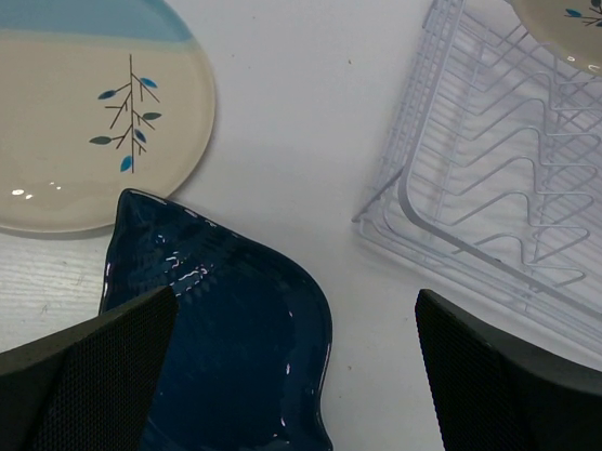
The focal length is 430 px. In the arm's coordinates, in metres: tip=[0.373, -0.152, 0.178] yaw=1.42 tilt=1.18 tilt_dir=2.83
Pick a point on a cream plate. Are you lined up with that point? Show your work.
Cream plate: pixel (599, 26)
Going straight down, the gripper lands at: (227, 324)
Offset right in the picture ≈ 0.261 m
Offset up in the picture ≈ 0.234 m
Picture right, in the arm's axes = (cos(yaw), sin(yaw)) = (cos(1.42), sin(1.42)) = (0.150, 0.989)
Picture up, in the arm's axes = (-sin(yaw), cos(yaw)) = (-0.989, 0.150)
Move = offset right × picture right + offset up × picture up = 0.261 × (0.150, 0.989) + 0.234 × (-0.989, 0.150) = (-0.192, 0.293) m
New position = tip + move = (0.373, -0.152) + (-0.192, 0.293) = (0.181, 0.141) m
Length of the move = √((-0.192)² + 0.293²) = 0.350 m
Lined up (within 0.02 m)? 0.350 ≥ 0.02, so no
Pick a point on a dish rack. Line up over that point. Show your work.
Dish rack: pixel (514, 187)
Going straight down, the gripper lands at: (227, 324)
Offset right in the picture ≈ 0.277 m
Offset up in the picture ≈ 0.145 m
Picture right, in the arm's axes = (cos(yaw), sin(yaw)) = (cos(1.42), sin(1.42)) = (0.150, 0.989)
Picture up, in the arm's axes = (-sin(yaw), cos(yaw)) = (-0.989, 0.150)
Move = offset right × picture right + offset up × picture up = 0.277 × (0.150, 0.989) + 0.145 × (-0.989, 0.150) = (-0.102, 0.296) m
New position = tip + move = (0.373, -0.152) + (-0.102, 0.296) = (0.271, 0.144) m
Length of the move = √((-0.102)² + 0.296²) = 0.313 m
Lined up before the move (within 0.02 m)? 0.313 ≥ 0.02, so no
